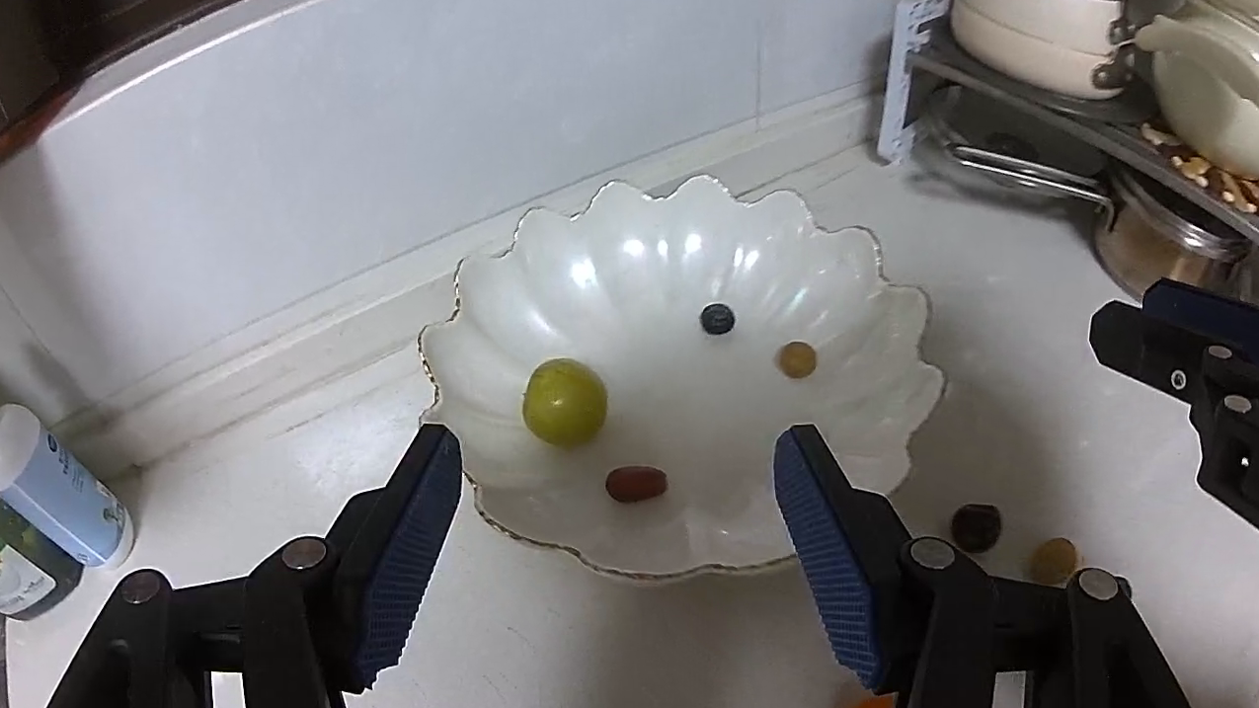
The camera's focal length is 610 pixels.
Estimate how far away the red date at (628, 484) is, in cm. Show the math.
Physical size ≈ 3.3 cm
Edge pixels: (605, 484), (668, 484)
Size in the image = 668 − 605 = 63 px
Distance from the camera = focal length × physical size / size in the image = 610 × 3.3 / 63 = 32.0 cm
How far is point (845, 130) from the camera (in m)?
0.560
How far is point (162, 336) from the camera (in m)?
0.327
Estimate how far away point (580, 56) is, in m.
0.391
